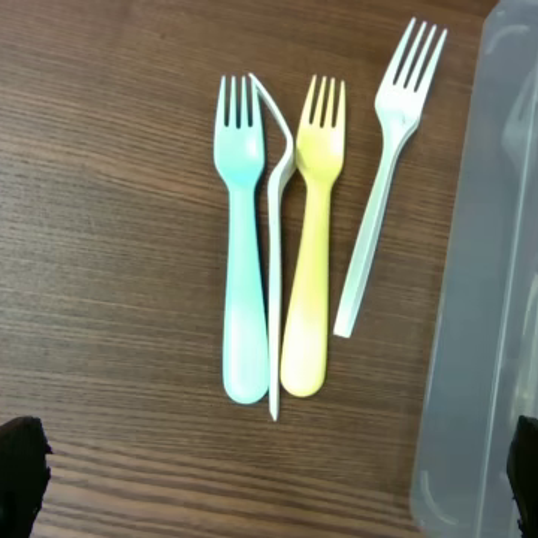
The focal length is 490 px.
Within 30 millimetres, is the end effector aimed at the thin white fork located at (404,88)? Yes or no?
Answer:
no
Quick one: fingertip distance to the blue fork located at (238,133)?
Answer:
180 millimetres
how far should the hand go to the side and up or down to be in front of the yellow fork located at (320,135)
Answer:
21 millimetres to the right, 25 millimetres up
Along the approach vector, what's the offset from the TCP to the thin white fork located at (404,88)?
Answer:
210 millimetres
Advance the TCP 300 millimetres along its approach direction: would it remain short of the yellow fork located at (320,135)? Yes or no?
Answer:
no
